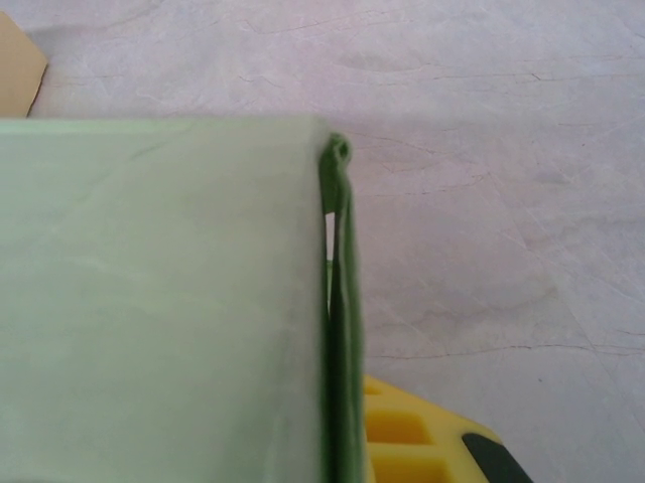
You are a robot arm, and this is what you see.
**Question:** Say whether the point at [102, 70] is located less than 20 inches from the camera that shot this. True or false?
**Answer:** true

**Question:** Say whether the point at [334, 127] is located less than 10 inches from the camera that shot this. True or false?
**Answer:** true

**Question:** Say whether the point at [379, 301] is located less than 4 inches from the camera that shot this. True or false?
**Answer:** false

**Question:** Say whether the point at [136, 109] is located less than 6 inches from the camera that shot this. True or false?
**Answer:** false

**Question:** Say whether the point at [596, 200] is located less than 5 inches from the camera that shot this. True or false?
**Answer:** false

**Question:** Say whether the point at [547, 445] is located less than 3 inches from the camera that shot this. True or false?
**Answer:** false

